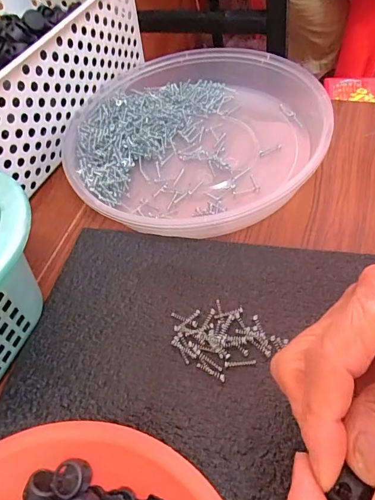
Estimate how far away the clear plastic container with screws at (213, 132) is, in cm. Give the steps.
Endpoints: (63, 139), (331, 139)
Physical size ~ 25.1 cm
Size in the image = 331 - 63 = 268 px
Focal length ~ 390 px
Depth = focal length * physical size / size in the image = 390 * 25.1 / 268 = 36.5 cm
